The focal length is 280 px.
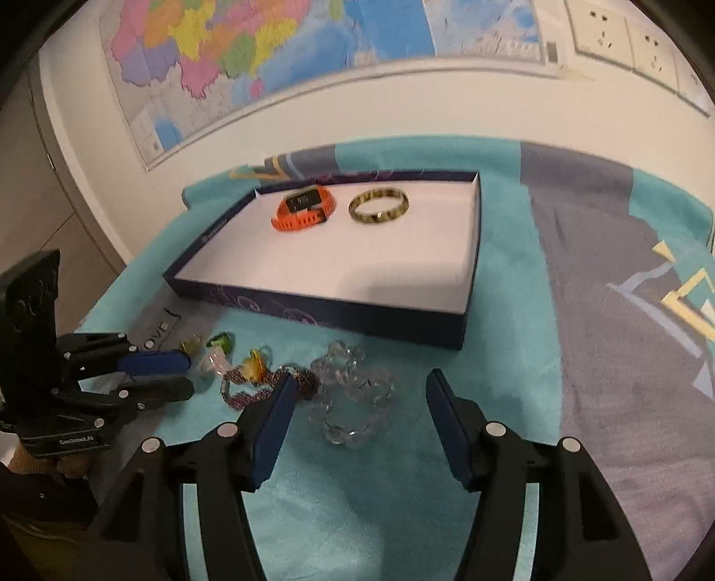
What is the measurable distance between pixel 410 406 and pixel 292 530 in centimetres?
9.0

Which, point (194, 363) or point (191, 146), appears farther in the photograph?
point (191, 146)

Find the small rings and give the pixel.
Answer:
(215, 347)

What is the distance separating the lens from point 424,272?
7.61 inches

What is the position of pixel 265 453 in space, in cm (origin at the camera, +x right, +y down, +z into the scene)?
(-2.9, 4.4, 7.2)

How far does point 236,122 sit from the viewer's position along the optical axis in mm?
367

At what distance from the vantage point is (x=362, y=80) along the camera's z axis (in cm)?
26.6

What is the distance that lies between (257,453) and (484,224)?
0.772 ft

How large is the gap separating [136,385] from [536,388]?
233 mm

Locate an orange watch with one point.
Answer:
(304, 208)

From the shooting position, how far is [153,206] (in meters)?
0.65

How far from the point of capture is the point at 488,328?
0.495 feet

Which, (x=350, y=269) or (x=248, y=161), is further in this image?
(x=248, y=161)

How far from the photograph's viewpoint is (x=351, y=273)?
0.21 meters

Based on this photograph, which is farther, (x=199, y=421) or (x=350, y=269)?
(x=350, y=269)

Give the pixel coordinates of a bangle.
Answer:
(379,204)

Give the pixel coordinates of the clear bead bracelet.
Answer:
(351, 393)

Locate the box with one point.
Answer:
(472, 250)

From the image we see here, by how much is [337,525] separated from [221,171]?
0.60m

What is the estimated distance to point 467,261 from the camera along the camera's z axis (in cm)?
19.0

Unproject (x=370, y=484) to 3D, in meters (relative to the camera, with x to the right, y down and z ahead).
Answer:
(0.005, 0.083, 0.110)

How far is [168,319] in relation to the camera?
24.0 centimetres
